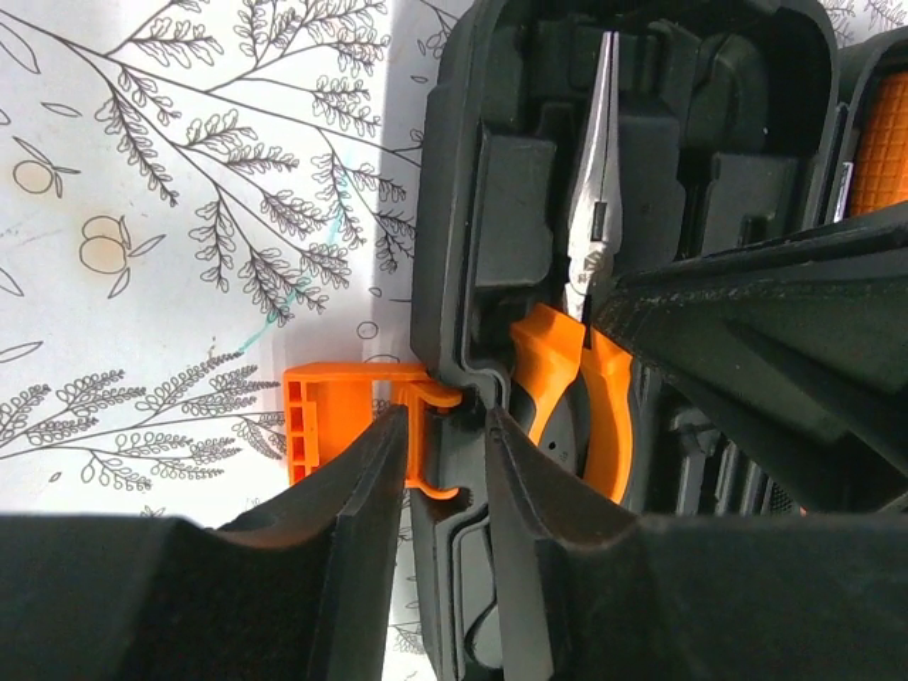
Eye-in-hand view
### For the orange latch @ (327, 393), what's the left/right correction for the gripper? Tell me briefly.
Best guess: 3.4 centimetres to the left.

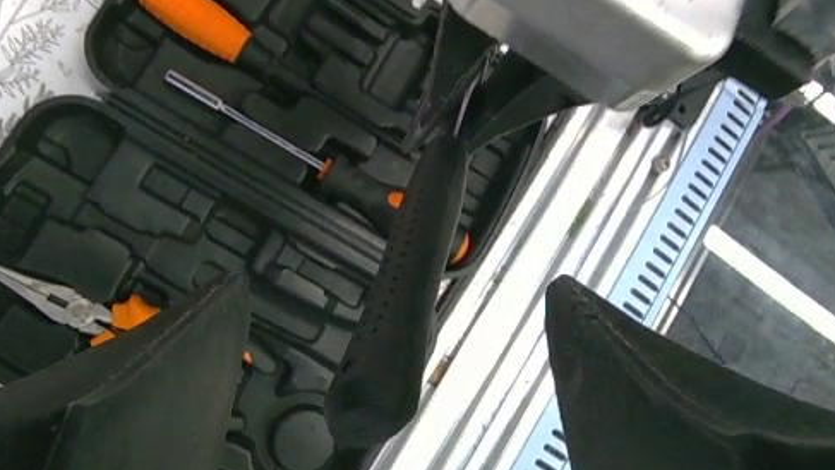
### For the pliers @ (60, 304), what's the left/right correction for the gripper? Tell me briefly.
Best guess: 17.7 centimetres to the left.

